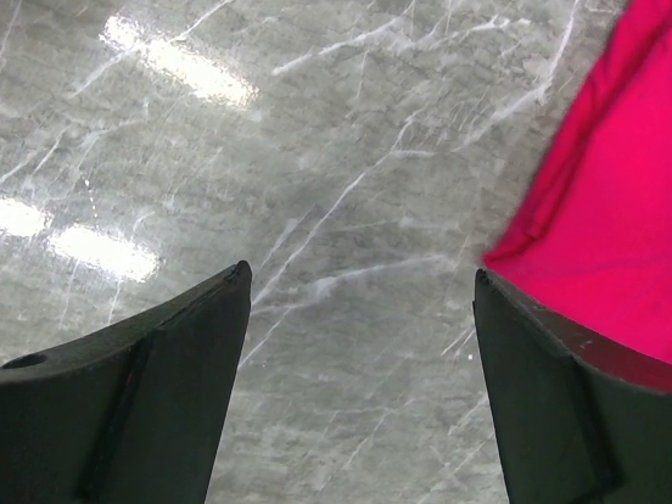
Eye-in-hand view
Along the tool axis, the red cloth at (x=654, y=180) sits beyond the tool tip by sixteen centimetres.
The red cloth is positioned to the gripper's right.
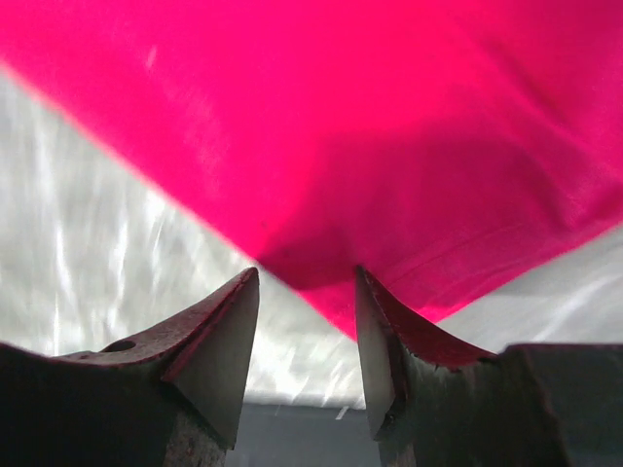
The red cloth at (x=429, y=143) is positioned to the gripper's right.
